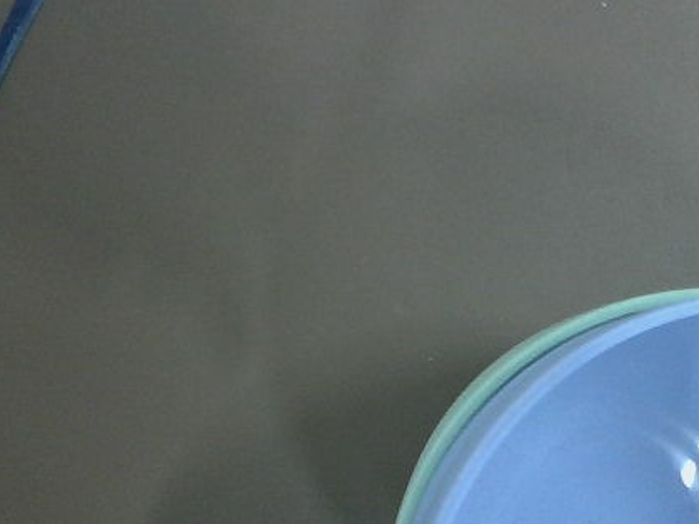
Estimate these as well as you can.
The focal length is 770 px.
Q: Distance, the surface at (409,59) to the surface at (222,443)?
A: 133 mm
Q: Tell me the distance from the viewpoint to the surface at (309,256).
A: 242 mm
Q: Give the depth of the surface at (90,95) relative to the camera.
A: 237 mm
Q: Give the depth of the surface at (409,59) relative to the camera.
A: 240 mm
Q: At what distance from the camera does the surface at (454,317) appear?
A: 244 mm
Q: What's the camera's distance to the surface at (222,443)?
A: 244 mm
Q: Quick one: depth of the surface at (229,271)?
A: 241 mm
